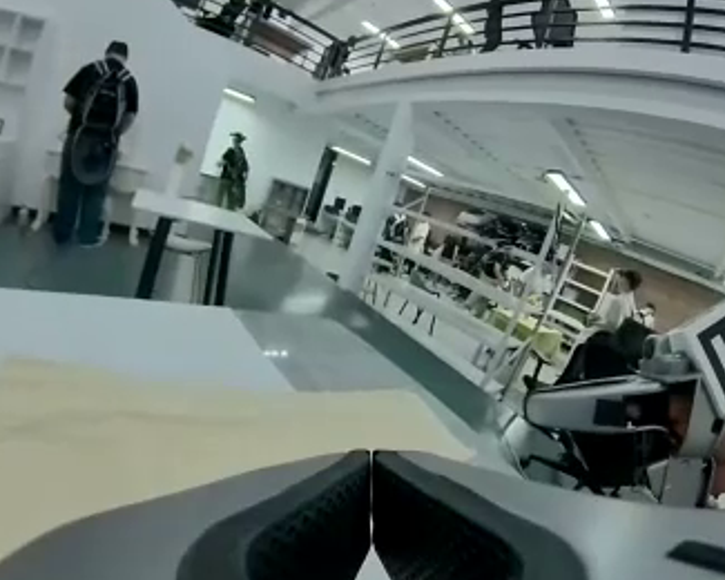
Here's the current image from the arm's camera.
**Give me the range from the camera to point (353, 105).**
174.3 inches

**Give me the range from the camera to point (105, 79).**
79.3 inches

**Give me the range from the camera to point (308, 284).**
159.2 inches

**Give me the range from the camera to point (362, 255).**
157.9 inches

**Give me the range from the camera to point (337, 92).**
188.1 inches

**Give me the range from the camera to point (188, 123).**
127.2 inches

